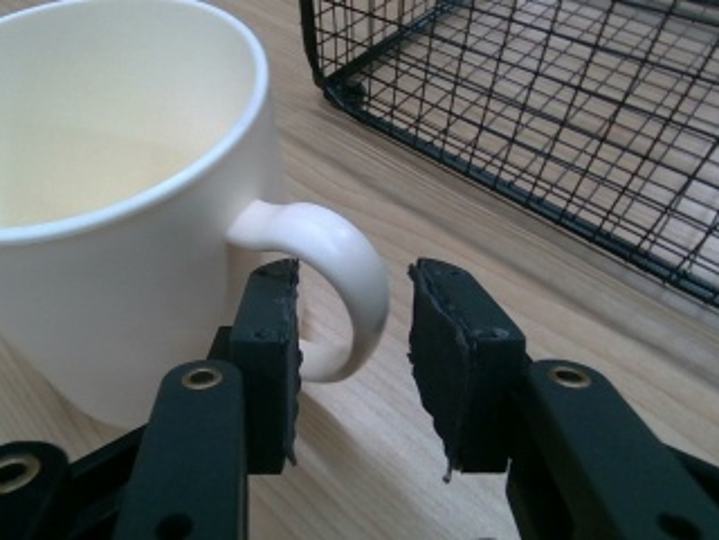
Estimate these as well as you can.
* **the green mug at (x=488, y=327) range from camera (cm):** green mug not visible
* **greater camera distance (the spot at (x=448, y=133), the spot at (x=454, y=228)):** spot at (x=448, y=133)
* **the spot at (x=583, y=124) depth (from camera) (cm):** 22.8
